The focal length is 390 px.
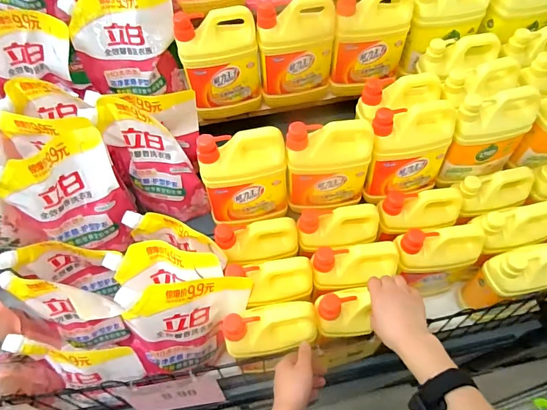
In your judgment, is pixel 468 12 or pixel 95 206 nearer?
pixel 95 206

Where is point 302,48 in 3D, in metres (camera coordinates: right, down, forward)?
(0.055, -0.299, 0.735)

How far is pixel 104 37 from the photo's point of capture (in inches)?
28.33

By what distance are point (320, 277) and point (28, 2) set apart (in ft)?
2.374

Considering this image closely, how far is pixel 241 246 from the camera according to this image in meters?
0.666

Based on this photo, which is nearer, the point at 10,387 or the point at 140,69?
the point at 10,387

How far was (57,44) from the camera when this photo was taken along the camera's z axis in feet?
2.224

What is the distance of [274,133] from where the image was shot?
62.6 centimetres

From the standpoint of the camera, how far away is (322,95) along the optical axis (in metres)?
0.861

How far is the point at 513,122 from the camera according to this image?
0.690m

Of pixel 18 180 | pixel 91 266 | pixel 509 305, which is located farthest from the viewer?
pixel 91 266

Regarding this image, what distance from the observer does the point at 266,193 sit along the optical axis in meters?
0.684

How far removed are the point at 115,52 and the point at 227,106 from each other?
22.9cm

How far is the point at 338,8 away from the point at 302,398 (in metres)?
0.645

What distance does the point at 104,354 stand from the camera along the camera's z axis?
544 mm

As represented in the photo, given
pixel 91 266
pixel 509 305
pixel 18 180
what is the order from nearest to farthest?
pixel 18 180 → pixel 509 305 → pixel 91 266

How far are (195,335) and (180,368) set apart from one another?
69mm

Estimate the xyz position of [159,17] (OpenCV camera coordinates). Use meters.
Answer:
(-0.207, -0.341, 0.706)

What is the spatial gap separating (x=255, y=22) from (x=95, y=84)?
33.7cm

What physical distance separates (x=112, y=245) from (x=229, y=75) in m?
0.386

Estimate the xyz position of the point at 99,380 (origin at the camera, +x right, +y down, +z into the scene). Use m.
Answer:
(-0.261, 0.263, 0.583)

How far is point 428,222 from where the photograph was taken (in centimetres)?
70.1

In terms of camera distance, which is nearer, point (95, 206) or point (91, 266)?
point (95, 206)
